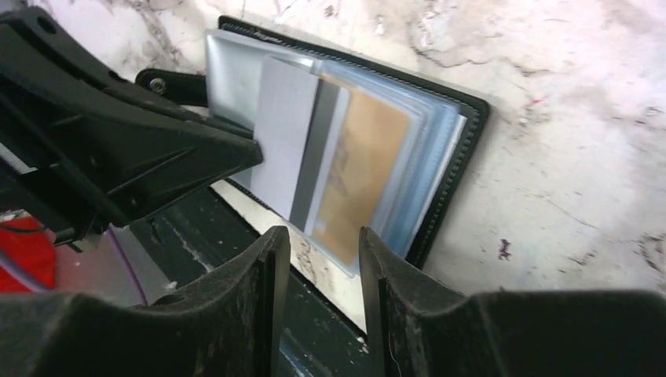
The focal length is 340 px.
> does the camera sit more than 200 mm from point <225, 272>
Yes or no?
no
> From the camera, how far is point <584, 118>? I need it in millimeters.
I'd say 117 mm.
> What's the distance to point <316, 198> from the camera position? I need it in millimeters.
It's about 182 mm away.
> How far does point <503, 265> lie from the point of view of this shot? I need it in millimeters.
143 mm from the camera.
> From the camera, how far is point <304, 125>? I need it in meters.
0.175 m.
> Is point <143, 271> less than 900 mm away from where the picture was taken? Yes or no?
yes
